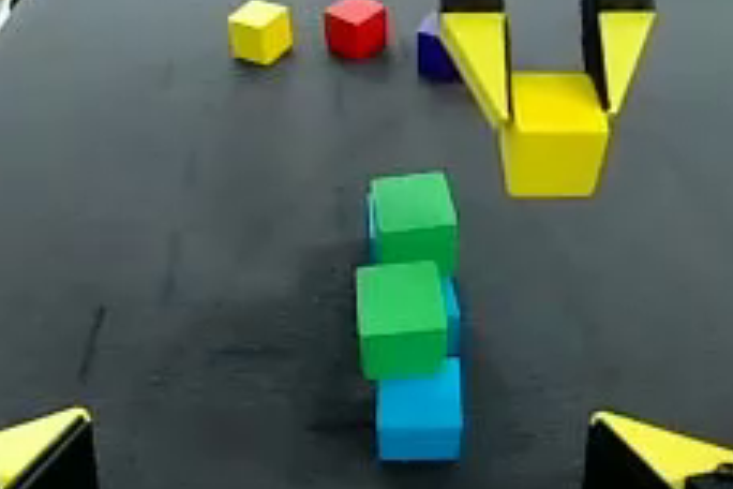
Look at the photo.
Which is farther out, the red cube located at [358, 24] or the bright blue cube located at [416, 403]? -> the red cube
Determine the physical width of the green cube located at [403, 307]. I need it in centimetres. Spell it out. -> three centimetres
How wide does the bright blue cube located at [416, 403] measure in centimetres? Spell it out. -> three centimetres
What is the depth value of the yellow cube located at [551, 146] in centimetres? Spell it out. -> twenty-one centimetres
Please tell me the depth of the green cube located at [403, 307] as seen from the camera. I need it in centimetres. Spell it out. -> twenty-three centimetres
